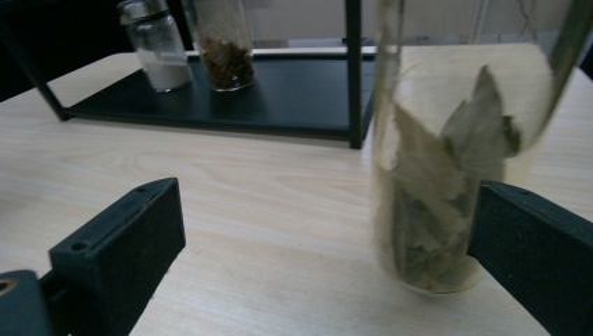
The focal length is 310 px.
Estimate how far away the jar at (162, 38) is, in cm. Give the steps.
Physical size ≈ 5.8 cm
Opposite edges: (136, 51), (178, 32)
Size in pixels = √((178 - 136)² + (51 - 32)²) = 46 px
Depth = focal length × physical size / size in pixels = 310 × 5.8 / 46 = 39.1 cm
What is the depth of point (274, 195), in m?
0.23
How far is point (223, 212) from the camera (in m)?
0.23
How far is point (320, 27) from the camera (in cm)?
160.5
